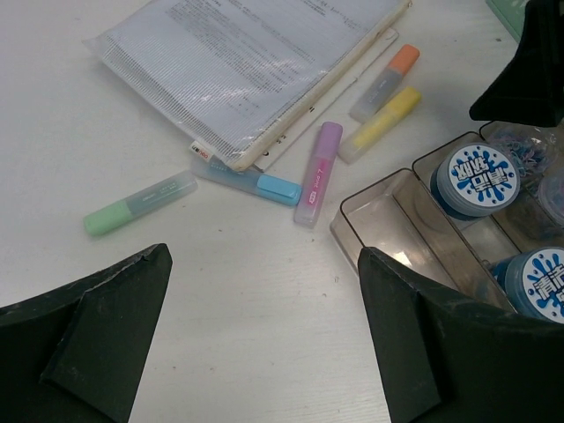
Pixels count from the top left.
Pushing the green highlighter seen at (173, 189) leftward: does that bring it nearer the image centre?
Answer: No.
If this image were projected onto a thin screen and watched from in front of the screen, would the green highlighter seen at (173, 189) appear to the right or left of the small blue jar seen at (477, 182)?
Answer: Left.
